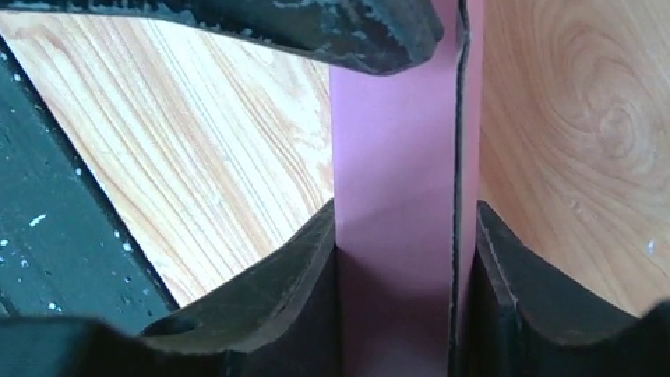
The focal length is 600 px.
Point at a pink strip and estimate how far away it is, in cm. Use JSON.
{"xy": [397, 112], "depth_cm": 9.8}
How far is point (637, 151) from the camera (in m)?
0.176
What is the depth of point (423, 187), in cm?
10.2
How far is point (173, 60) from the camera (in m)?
0.193
